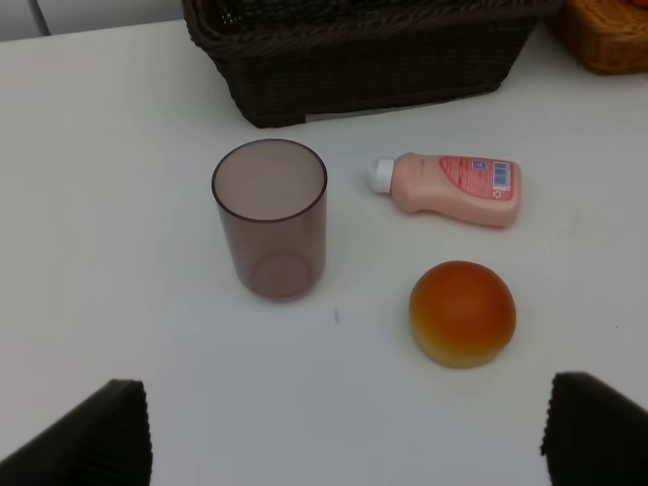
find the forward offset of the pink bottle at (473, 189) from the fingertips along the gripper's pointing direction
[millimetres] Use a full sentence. For the fingertips to be even with the pink bottle at (473, 189), the arm must advance 326 millimetres.
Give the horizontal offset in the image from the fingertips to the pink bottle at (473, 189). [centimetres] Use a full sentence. The left/right gap between the gripper fingers and the pink bottle at (473, 189) measures 10.3 centimetres to the right.
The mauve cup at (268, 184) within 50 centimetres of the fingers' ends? Yes
